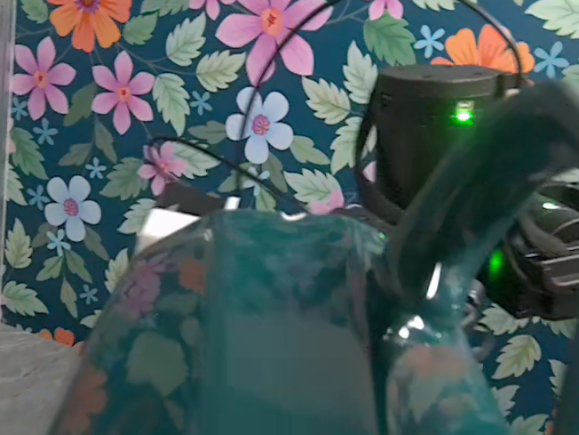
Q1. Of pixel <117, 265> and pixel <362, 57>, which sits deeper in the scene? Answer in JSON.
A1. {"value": "pixel <117, 265>"}

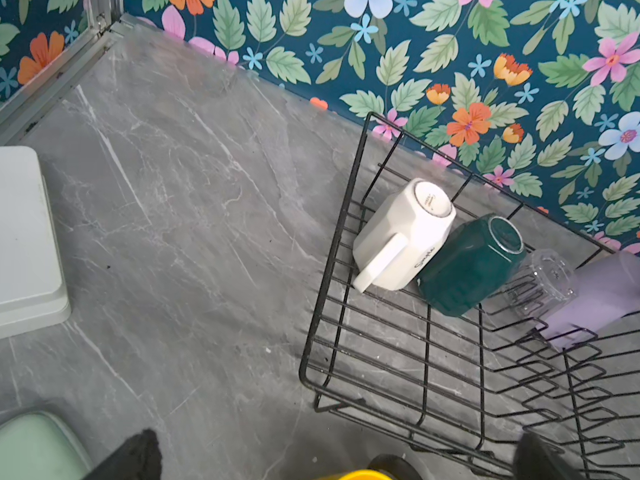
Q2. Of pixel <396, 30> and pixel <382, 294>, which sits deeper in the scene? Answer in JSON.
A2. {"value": "pixel <396, 30>"}

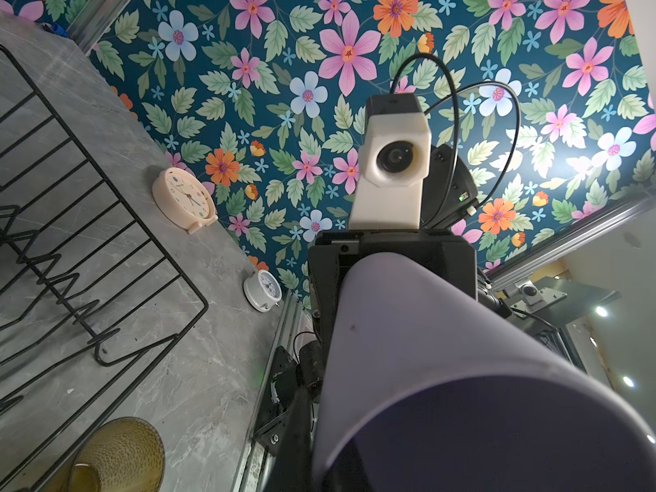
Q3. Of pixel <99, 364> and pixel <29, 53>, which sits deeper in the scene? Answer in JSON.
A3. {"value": "pixel <29, 53>"}

